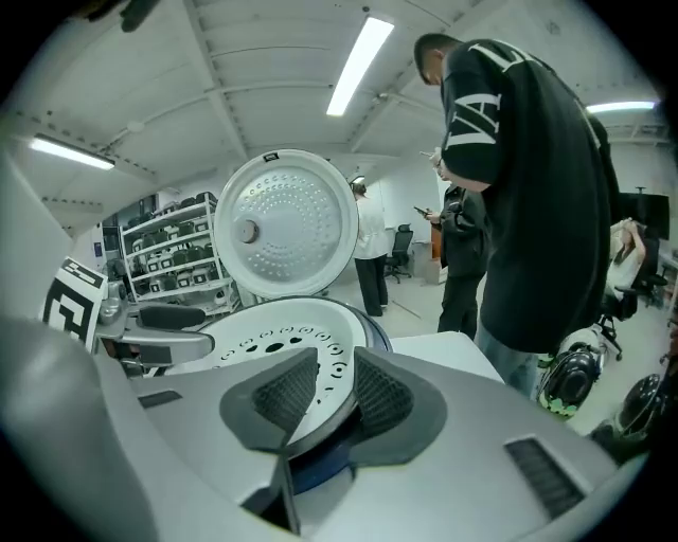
The distance between the lens and point (x=261, y=317) is 0.7 feet.
From the viewpoint of this photo, point (x=421, y=136) is 7.8 feet away.
In this image, the depth of point (x=407, y=241) is roughly 9.6 feet.
For point (x=319, y=167) versus point (x=356, y=140), the deeper object is point (x=356, y=140).
The camera sees point (x=438, y=204) at a depth of 8.3 feet.
From the lens, point (x=390, y=134) is about 8.0 feet away.
